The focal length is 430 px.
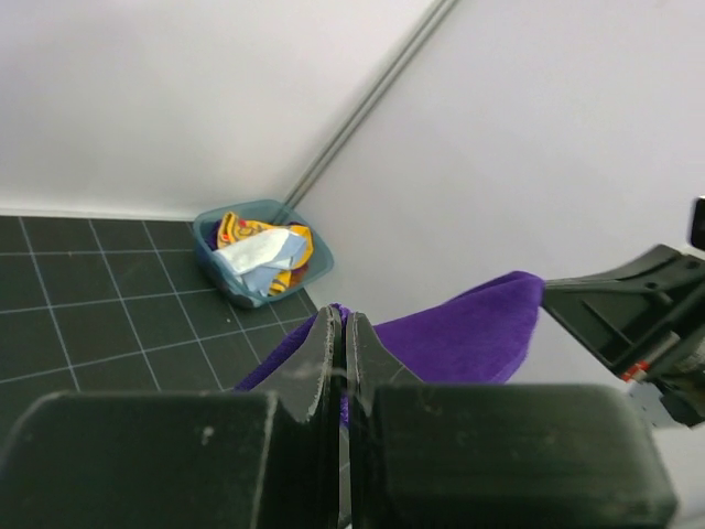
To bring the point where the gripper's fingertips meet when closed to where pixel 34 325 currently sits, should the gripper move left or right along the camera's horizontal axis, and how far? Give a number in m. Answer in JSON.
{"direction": "left", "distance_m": 0.466}

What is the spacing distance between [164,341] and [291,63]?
1.853 ft

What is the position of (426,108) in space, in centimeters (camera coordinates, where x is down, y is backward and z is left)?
(-35.0, -95.3, -16.2)

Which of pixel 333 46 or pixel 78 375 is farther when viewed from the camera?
pixel 333 46

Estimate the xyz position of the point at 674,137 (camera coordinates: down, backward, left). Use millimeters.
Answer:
(-215, -708, -532)

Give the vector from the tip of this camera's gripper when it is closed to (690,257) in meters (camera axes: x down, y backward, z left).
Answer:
(-0.025, -0.163, -0.249)

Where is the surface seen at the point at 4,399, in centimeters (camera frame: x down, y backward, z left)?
(17.0, -54.9, 44.8)

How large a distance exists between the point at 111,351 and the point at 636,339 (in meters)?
0.70

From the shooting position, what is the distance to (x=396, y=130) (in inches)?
39.39

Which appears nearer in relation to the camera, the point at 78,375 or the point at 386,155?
the point at 78,375

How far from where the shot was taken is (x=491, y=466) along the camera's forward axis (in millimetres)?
30

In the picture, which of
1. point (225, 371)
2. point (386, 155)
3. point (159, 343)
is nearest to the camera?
point (159, 343)

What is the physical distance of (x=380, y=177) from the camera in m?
1.03

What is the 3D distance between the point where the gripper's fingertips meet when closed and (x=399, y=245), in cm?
87.6

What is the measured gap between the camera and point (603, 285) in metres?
0.31

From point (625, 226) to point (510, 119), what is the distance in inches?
11.56

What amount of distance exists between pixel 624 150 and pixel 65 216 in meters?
1.01

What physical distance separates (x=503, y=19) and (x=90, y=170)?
0.83m

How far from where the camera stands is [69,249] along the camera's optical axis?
74.6 centimetres

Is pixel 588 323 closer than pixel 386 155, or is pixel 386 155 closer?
pixel 588 323

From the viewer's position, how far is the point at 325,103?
965 millimetres

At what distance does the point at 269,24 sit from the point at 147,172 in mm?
360

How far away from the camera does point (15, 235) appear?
70.2 cm

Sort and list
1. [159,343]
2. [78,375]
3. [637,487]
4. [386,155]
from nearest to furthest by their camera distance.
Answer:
1. [637,487]
2. [78,375]
3. [159,343]
4. [386,155]

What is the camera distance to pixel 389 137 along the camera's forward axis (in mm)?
1011

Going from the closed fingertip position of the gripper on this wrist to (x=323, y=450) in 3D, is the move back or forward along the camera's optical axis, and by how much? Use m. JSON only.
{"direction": "back", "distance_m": 0.096}

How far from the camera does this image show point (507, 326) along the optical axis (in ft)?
0.88
